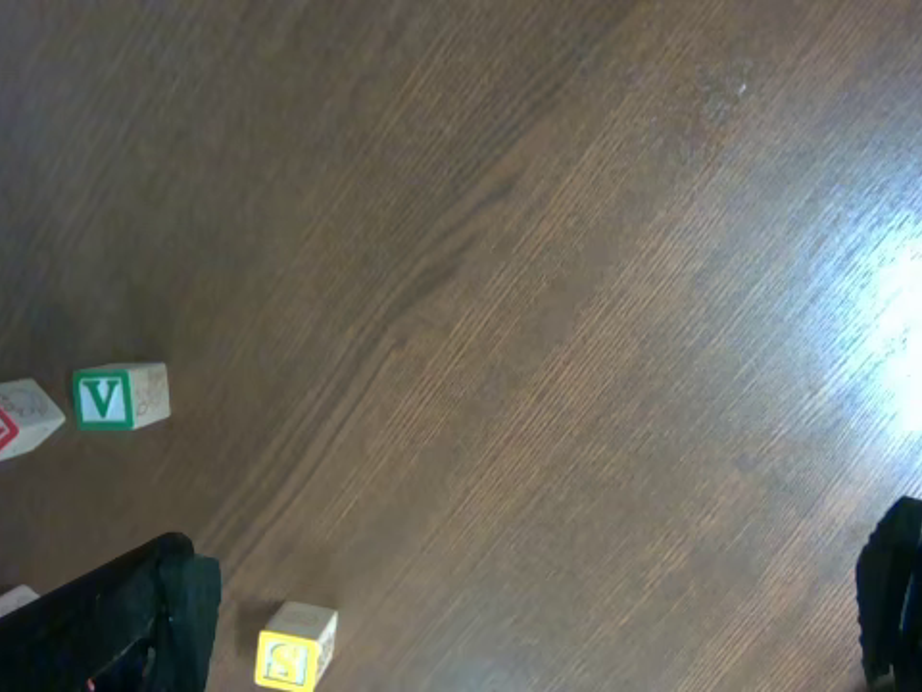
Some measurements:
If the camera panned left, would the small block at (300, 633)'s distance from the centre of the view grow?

No.

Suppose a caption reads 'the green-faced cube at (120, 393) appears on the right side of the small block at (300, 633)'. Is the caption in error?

Yes.

